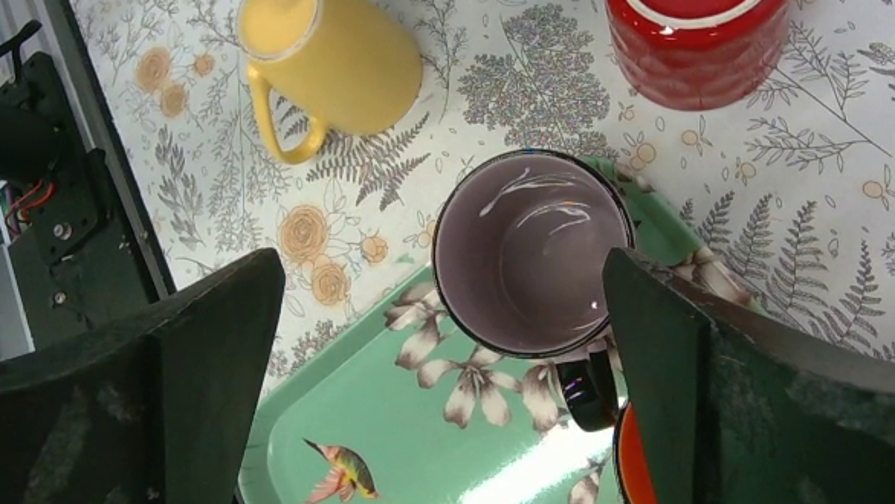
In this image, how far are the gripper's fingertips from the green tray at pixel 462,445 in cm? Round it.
Around 23 cm, I'd say.
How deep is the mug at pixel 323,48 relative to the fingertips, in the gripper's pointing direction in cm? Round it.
Looks like 18 cm.
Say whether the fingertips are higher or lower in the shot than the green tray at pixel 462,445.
In the shot, the fingertips appear higher than the green tray at pixel 462,445.
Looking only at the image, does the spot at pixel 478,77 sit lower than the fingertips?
No.
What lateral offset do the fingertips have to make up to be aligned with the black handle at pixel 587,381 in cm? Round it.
About 6 cm right, I think.
